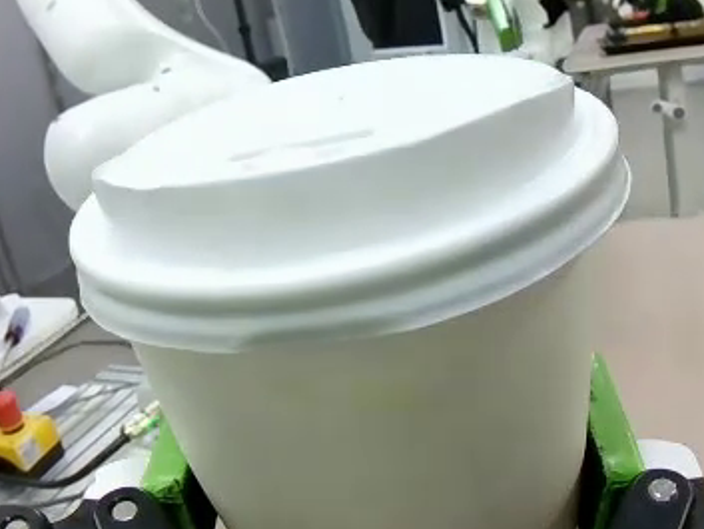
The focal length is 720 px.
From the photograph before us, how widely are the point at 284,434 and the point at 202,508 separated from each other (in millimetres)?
39

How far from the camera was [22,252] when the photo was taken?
3468 millimetres

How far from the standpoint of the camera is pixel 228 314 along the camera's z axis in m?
0.076

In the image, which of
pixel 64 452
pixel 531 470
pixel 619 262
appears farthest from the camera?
pixel 64 452

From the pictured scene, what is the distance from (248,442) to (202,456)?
0.012 m

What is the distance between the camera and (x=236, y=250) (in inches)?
3.00

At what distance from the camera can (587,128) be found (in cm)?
9.0

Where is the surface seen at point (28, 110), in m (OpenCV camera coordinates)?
(-1.669, -0.768, 3.445)

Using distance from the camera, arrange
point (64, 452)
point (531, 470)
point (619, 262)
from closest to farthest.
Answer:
point (531, 470)
point (619, 262)
point (64, 452)

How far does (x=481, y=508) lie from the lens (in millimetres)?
96

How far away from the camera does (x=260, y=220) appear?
0.074 m

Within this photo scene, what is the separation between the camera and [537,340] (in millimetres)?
86

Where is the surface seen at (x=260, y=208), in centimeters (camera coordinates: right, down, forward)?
(-0.9, -0.6, 7.4)

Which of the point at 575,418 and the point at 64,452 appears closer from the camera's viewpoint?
the point at 575,418

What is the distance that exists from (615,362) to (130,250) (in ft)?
1.620

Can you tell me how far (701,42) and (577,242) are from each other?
1.946 m

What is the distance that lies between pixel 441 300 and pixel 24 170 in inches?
149.72

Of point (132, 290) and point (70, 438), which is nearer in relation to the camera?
point (132, 290)

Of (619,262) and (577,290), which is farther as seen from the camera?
(619,262)

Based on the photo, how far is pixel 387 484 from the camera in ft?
0.293

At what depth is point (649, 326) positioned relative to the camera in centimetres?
55.2

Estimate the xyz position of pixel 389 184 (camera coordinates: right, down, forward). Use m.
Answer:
(0.004, -0.008, 0.072)

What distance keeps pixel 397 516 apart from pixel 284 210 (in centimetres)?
4.6
